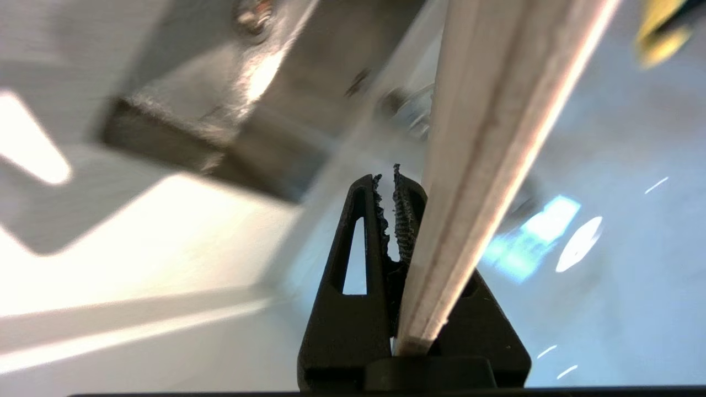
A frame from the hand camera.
greater camera distance (pixel (148, 239), pixel (493, 265)) ... Pixel (493, 265)
pixel (158, 330) depth (from camera) ... 373 mm
pixel (546, 186) camera depth ... 666 mm
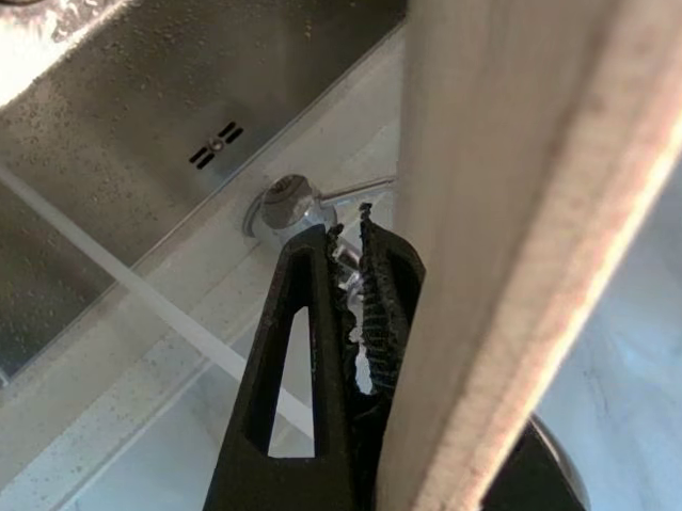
greater camera distance (pixel (669, 491), pixel (371, 146)) ... Pixel (371, 146)
pixel (352, 168) depth (from camera) ... 657 mm
pixel (61, 275) camera depth ... 507 mm
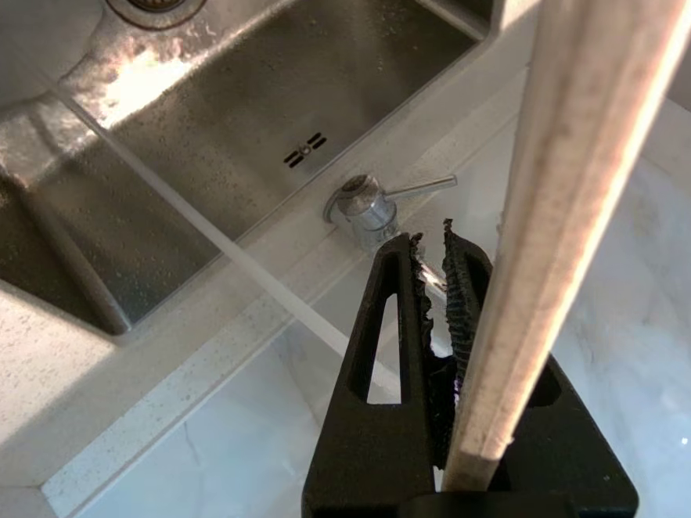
pixel (131, 469) depth (from camera) ... 516 mm
pixel (188, 182) camera depth ... 521 mm
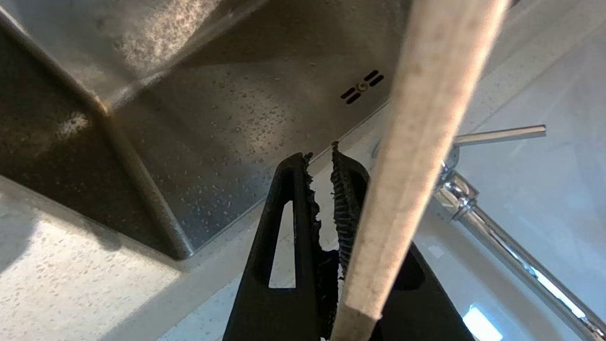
pixel (209, 279) depth (from camera) ... 407 mm
pixel (126, 317) camera depth ... 342 mm
